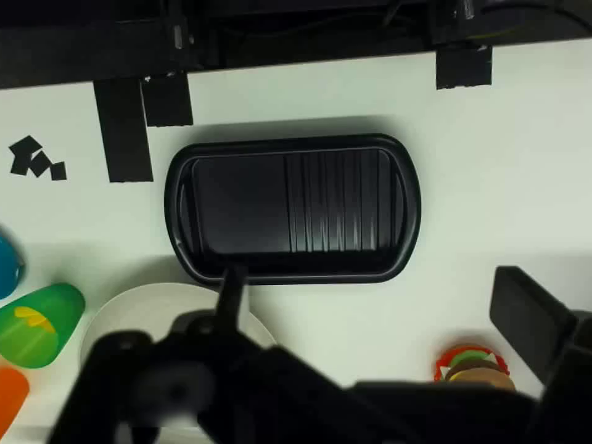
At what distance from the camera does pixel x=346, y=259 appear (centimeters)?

48.4 centimeters

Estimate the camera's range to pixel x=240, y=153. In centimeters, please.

44.9 centimeters

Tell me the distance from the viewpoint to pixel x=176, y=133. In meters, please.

0.466 meters

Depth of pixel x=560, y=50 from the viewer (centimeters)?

41.8 centimeters

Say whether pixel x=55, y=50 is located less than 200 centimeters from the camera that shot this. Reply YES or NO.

YES

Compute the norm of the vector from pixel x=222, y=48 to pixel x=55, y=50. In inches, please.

37.9 inches

